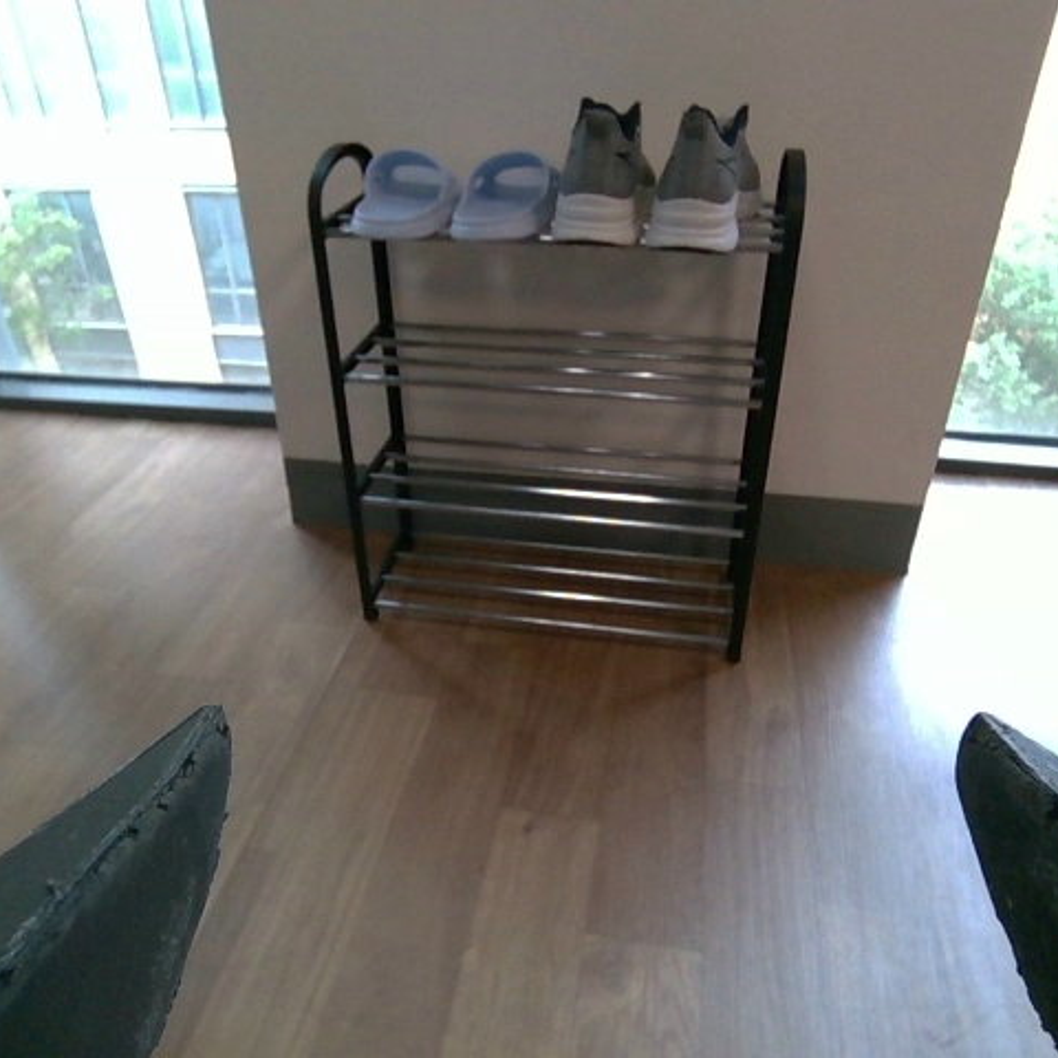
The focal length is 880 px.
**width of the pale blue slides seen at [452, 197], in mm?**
100

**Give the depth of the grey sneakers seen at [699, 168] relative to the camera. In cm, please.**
84.1

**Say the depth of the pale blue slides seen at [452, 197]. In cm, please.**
93.8

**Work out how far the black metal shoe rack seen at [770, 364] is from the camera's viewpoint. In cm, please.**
95.6

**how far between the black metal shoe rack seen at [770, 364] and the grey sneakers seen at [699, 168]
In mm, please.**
225

